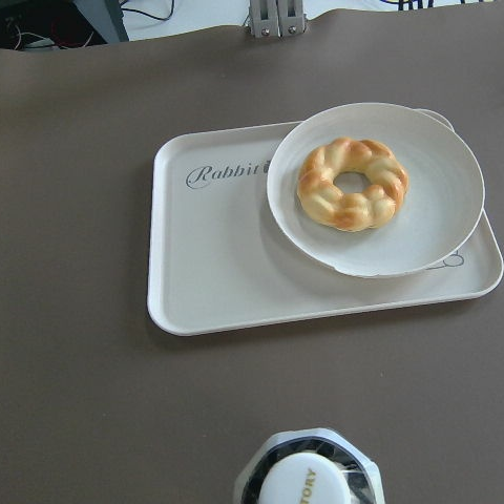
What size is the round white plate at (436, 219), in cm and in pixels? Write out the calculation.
True size ~ 20.0 cm
Edge pixels: (267, 190), (483, 190)
Size in the image = 483 - 267 = 216 px
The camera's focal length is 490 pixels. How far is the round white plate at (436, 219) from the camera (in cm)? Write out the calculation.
Distance = focal length * true size / size in the image = 490 * 20.0 / 216 = 45.4 cm
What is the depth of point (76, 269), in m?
0.443
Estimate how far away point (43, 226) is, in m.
0.468
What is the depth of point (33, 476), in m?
0.356
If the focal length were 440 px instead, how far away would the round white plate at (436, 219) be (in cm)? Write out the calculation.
Distance = focal length * true size / size in the image = 440 * 20.0 / 216 = 40.7 cm
